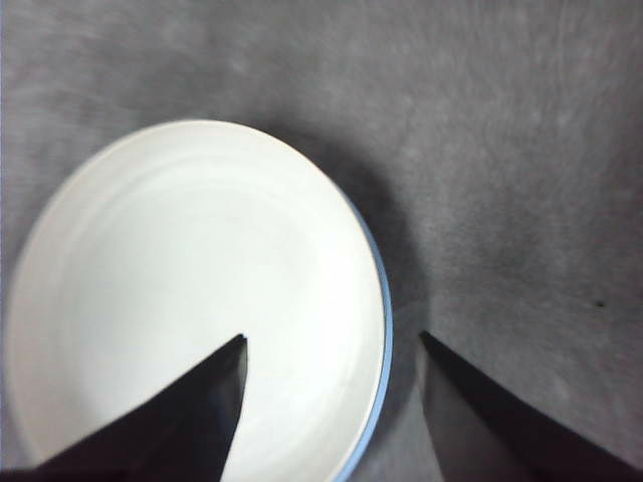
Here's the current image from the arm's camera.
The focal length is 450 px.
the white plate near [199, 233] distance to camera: 0.254 m
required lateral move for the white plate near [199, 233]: Left
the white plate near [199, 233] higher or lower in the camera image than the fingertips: Higher
